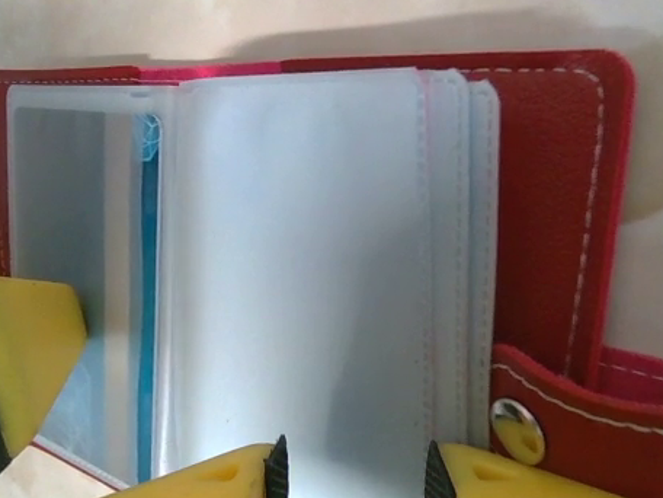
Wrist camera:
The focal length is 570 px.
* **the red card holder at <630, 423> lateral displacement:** 1.3 inches right
